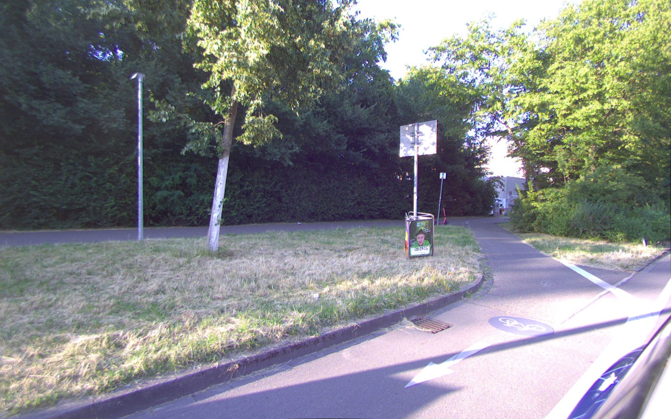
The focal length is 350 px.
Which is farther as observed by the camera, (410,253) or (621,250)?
(621,250)

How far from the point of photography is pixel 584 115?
14852 mm

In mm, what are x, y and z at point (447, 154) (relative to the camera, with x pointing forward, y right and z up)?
(27288, 9200, 3849)

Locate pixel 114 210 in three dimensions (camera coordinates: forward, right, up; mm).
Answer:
(13397, -8366, -198)

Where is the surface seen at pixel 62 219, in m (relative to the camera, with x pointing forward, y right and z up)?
(12.97, -10.06, -0.50)

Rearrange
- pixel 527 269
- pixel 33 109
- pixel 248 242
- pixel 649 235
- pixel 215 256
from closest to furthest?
1. pixel 215 256
2. pixel 527 269
3. pixel 248 242
4. pixel 33 109
5. pixel 649 235

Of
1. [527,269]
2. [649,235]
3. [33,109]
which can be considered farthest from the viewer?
[649,235]

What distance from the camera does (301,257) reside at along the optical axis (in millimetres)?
7776

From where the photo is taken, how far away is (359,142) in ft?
66.3

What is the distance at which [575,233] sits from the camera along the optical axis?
14172mm

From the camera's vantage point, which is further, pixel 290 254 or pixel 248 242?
pixel 248 242

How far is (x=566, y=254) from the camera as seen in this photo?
9.74 meters

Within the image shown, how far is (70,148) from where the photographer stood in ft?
41.5

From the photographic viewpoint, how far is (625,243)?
11.9 metres

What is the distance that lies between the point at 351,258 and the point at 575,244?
8.43 metres

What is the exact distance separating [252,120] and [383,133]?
565 inches

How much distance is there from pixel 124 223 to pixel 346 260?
1074cm

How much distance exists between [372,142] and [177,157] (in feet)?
33.7

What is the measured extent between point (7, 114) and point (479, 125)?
23073mm

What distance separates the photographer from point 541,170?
18220 millimetres

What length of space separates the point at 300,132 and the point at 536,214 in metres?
12.3

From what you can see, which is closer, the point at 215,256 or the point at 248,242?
the point at 215,256

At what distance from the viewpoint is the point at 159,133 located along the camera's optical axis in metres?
16.1
